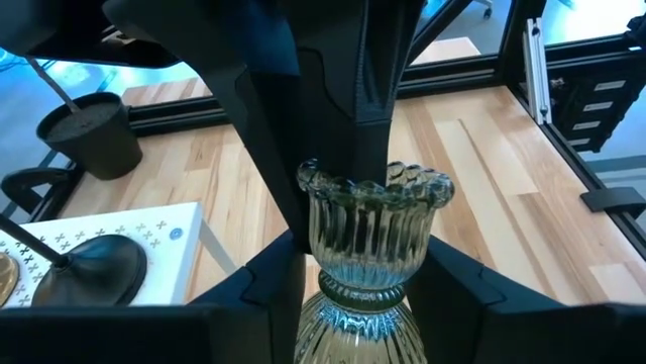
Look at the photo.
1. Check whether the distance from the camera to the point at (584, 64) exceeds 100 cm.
No.
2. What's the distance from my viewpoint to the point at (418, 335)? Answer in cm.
It's 9.0 cm away.
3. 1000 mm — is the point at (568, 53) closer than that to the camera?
Yes.
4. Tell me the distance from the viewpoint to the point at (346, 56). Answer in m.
Maybe 0.070 m.
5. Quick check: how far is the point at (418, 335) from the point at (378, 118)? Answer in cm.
It comes to 6.0 cm.
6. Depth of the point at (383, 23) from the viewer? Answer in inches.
Approximately 2.8 in.
